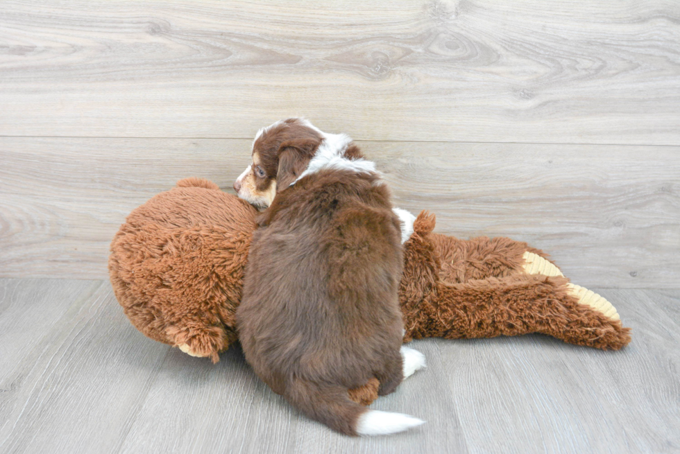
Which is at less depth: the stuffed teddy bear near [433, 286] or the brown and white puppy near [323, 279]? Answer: Pretty sure it's the brown and white puppy.
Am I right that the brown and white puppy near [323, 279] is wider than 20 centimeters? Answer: no
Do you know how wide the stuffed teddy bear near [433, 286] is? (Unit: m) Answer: My estimate is 0.199 meters.
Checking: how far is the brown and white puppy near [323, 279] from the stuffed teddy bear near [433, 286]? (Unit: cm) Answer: It's about 15.9 centimeters.
